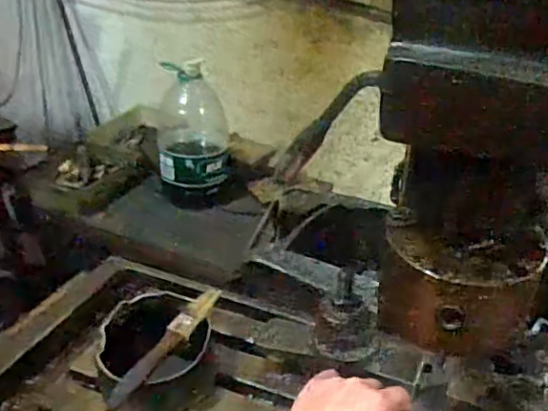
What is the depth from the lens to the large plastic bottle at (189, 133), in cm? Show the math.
Opposite edges: (193, 59), (193, 208)
Physical span across the view ≈ 39.1 cm
Apparent span = 208 − 59 = 149 px
Focal length ≈ 600 px
Depth = focal length × physical span ÷ apparent span = 600 × 39.1 ÷ 149 = 157.4 cm
